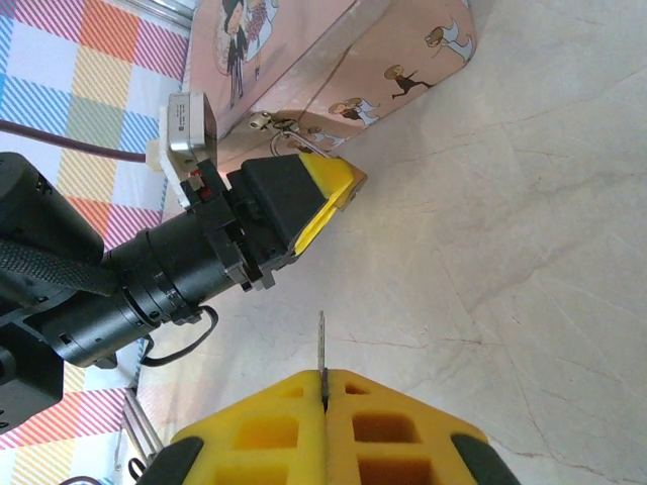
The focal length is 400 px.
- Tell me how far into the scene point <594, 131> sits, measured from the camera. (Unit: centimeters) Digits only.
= 17.7
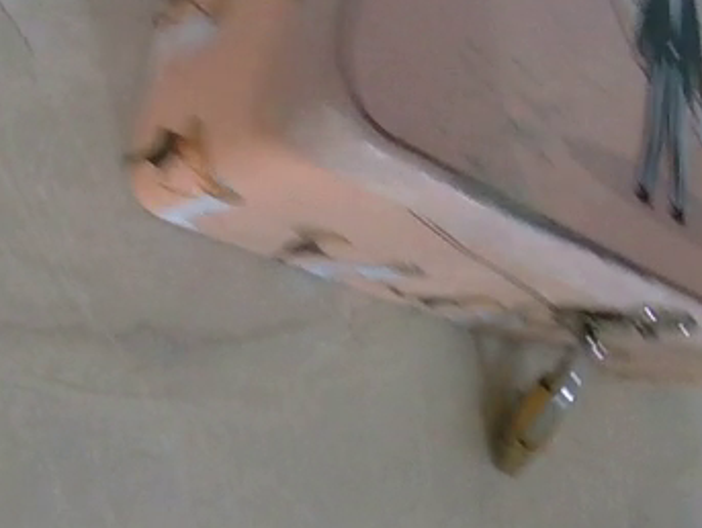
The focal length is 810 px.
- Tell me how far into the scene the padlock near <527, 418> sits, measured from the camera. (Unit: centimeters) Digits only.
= 26.9
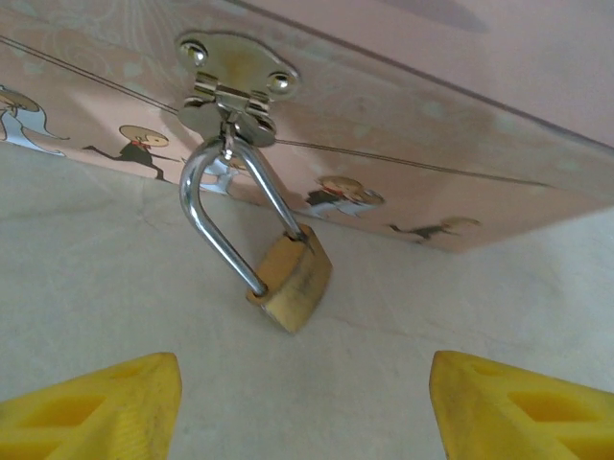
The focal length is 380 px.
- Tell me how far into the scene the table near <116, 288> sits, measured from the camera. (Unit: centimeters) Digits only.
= 12.1
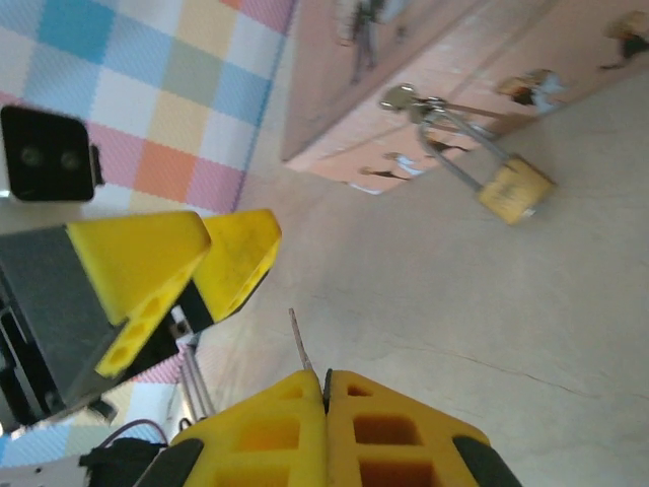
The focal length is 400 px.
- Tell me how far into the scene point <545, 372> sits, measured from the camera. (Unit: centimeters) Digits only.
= 18.5
